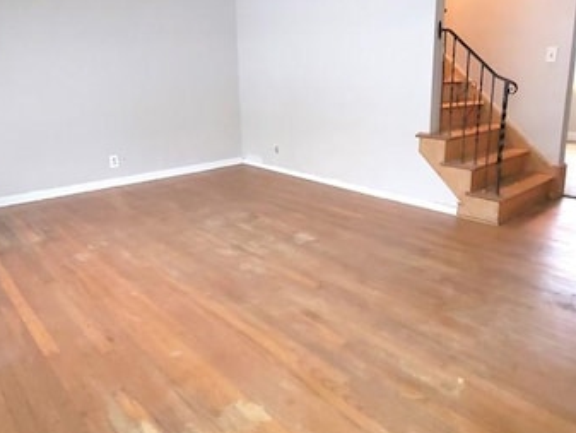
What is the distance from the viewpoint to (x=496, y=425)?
5.19ft

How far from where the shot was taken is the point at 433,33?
3.47m

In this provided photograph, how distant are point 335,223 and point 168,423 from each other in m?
2.21

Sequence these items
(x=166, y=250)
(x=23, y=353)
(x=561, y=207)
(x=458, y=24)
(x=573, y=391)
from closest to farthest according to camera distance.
(x=573, y=391) < (x=23, y=353) < (x=166, y=250) < (x=561, y=207) < (x=458, y=24)

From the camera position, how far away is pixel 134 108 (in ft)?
15.6

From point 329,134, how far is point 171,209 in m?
1.79

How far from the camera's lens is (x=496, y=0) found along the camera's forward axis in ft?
13.7

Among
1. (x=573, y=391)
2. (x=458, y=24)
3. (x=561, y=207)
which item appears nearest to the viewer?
(x=573, y=391)

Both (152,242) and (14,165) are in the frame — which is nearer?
(152,242)

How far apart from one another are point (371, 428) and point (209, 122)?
445 centimetres

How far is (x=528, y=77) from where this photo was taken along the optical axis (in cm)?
407

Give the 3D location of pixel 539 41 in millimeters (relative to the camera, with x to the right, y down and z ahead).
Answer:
(2351, -1641, 3914)

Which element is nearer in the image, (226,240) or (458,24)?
(226,240)

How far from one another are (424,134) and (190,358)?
107 inches

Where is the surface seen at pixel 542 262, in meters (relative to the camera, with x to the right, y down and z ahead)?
(1.63, 0.28, 2.79)

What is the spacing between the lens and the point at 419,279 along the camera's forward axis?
2.63m

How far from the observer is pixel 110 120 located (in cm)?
462

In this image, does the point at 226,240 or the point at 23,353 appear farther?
the point at 226,240

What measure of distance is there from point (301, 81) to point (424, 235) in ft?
7.71

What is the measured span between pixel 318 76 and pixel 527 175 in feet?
7.48

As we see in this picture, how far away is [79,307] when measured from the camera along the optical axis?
8.00 ft

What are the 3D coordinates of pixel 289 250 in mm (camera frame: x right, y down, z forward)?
(19, 220, 3081)

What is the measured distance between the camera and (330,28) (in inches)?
168
